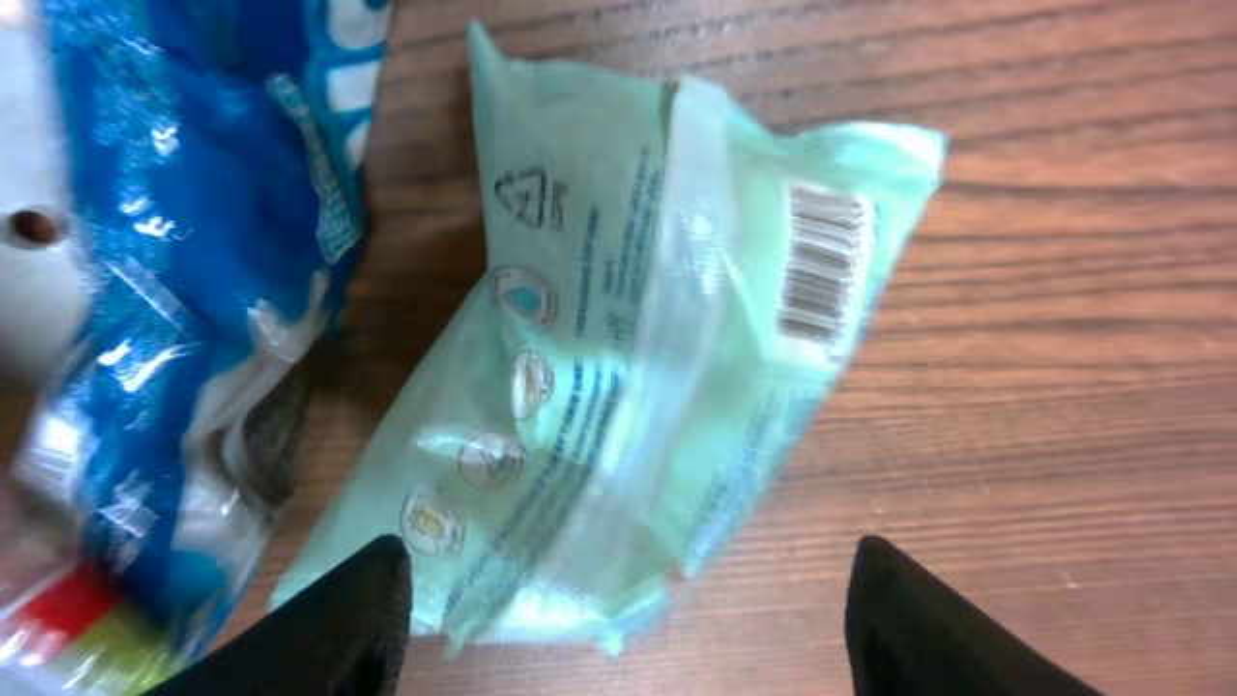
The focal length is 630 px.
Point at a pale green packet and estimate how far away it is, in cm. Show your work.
Position in the image: (638, 348)
Opposite edges: (519, 641), (711, 86)
Apparent size = sqrt((711 - 519)^2 + (641 - 86)^2) = 587 px
Real size: about 10.8 cm
Distance = focal length * real size / apparent size = 630 * 10.8 / 587 = 11.6 cm
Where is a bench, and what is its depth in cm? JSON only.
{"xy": [1083, 387], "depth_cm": 15.5}
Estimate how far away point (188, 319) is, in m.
0.10
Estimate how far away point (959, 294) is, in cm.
14.5
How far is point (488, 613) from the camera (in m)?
0.12
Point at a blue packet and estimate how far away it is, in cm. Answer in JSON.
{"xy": [174, 290], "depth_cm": 9.4}
